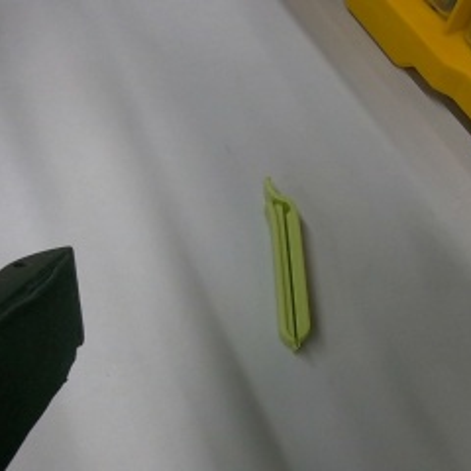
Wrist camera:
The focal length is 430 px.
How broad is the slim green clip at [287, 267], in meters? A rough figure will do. Roughly 0.01 meters.
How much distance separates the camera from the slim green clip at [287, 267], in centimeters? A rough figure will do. The camera is 15 centimeters from the slim green clip at [287, 267].
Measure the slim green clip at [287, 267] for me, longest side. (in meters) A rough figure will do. Roughly 0.06 meters at its longest.
